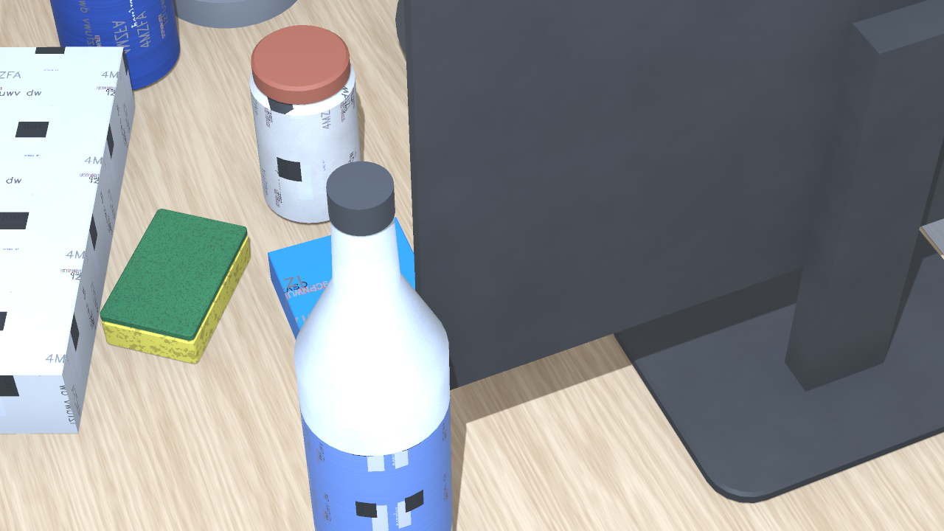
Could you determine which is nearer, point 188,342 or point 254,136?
point 188,342

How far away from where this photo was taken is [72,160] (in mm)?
1155

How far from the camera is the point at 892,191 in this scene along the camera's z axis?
0.98 m

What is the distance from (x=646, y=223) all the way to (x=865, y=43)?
146 mm

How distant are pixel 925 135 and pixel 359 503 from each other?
1.159 feet

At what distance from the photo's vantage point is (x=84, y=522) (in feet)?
3.41

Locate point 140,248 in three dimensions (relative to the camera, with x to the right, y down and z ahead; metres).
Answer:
(-0.209, -0.011, 1.143)

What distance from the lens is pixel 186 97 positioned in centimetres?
127.8

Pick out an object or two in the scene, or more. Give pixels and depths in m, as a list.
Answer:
- bottle (373, 376): 0.852 m

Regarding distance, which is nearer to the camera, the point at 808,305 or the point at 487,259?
the point at 487,259

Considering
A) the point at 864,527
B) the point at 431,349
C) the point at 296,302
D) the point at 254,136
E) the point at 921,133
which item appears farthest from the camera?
the point at 254,136

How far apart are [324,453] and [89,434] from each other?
239 millimetres

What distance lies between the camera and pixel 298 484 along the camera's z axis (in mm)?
1057

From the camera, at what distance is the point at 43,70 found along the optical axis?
3.975ft

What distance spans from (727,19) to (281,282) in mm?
377

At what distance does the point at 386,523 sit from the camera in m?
0.93

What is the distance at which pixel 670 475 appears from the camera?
3.480 ft

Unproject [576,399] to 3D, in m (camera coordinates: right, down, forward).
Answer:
(0.063, 0.081, 1.098)
